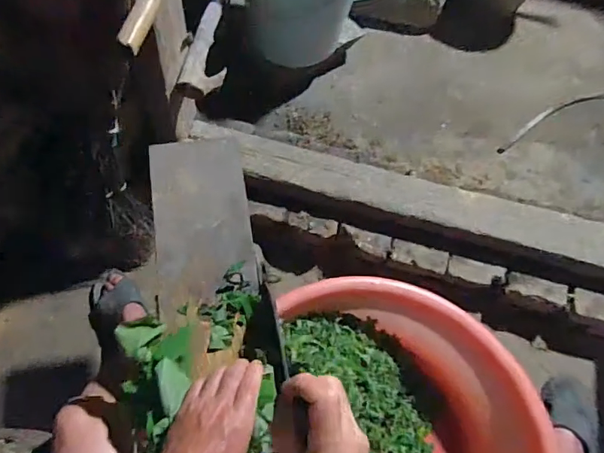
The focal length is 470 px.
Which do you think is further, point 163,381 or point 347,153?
point 347,153

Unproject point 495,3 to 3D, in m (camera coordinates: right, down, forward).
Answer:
(0.560, -0.664, 1.498)

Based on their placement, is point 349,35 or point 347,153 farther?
point 349,35

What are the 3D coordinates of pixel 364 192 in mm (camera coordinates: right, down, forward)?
(133, -77, 1083)

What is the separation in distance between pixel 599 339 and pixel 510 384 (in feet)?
1.086

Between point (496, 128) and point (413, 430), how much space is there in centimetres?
85.0

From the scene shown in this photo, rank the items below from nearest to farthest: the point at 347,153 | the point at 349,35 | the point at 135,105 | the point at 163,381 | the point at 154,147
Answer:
the point at 163,381
the point at 154,147
the point at 135,105
the point at 347,153
the point at 349,35

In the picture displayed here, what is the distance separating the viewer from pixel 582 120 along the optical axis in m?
1.437

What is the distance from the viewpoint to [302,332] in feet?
3.077

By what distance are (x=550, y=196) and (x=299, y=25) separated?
2.427ft

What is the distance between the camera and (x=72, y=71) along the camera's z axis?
2.289 ft

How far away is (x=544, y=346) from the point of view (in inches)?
44.84

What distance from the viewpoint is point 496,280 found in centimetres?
108.4

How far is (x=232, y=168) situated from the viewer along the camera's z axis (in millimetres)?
681

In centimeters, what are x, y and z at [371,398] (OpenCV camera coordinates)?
(12.1, 31.2, 88.3)

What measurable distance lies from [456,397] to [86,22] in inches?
37.77

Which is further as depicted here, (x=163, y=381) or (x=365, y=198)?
(x=365, y=198)

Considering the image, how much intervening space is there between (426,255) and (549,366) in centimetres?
35.2

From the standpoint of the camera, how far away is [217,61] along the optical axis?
1.138 meters

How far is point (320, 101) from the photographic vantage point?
4.357 feet

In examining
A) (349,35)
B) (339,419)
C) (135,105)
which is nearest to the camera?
(339,419)

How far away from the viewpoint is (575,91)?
4.876 feet

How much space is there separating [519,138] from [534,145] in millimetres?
56
